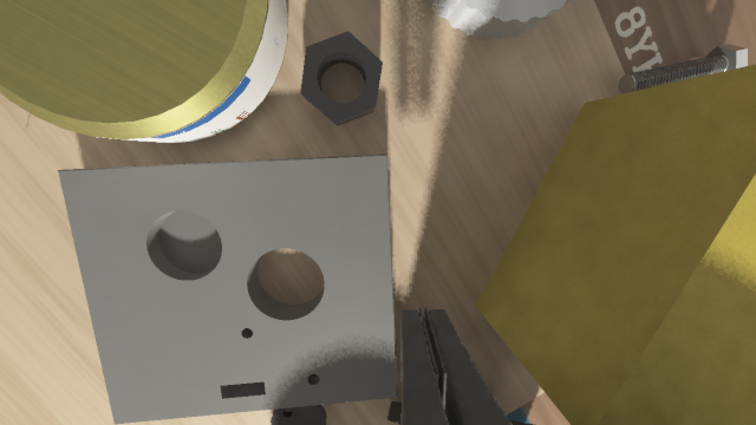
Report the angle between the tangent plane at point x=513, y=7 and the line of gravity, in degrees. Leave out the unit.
90
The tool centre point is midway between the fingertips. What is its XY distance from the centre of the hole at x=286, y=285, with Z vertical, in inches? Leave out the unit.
1.8
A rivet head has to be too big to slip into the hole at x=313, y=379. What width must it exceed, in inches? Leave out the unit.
0.2
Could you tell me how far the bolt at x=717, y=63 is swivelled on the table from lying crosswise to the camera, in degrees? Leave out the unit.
12
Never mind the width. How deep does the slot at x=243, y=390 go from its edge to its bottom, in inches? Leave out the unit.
0.3
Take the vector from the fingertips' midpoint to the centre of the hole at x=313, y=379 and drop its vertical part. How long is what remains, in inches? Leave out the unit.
2.0
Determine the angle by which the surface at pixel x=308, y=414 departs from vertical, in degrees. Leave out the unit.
90
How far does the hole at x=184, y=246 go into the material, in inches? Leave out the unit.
0.3
